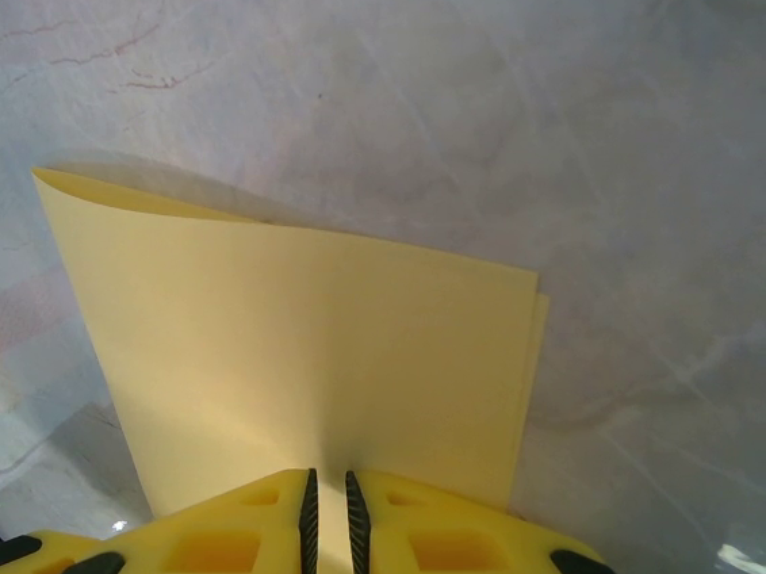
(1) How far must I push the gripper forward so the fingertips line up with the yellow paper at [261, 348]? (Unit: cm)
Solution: About 0.8 centimetres.
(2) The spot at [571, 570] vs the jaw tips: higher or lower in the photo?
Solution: Lower.
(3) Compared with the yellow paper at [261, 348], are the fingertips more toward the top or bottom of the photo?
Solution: Bottom.
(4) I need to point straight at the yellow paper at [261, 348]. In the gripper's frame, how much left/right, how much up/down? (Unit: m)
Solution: Left: 0.012 metres; up: 0.025 metres.
